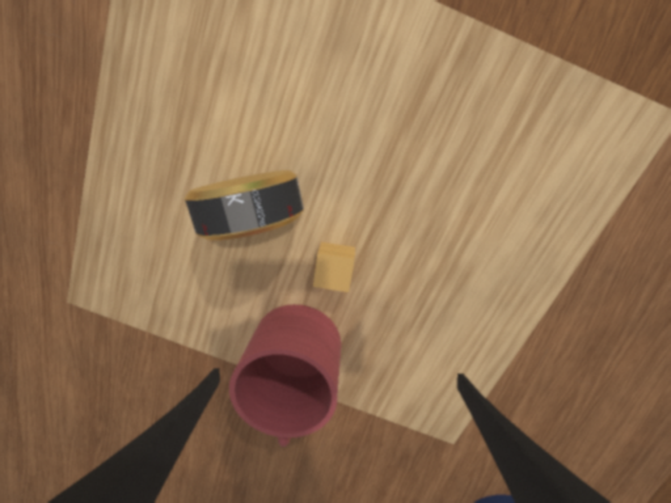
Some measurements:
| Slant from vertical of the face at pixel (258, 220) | 64° |
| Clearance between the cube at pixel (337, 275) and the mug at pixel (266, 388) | 37 millimeters |
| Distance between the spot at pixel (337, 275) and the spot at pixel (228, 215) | 108 millimeters |
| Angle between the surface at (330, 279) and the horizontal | 0° |
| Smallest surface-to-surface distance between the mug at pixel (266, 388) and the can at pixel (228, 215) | 94 millimeters |
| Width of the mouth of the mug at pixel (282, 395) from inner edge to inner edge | 81 millimeters |
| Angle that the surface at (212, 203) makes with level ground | 12° |
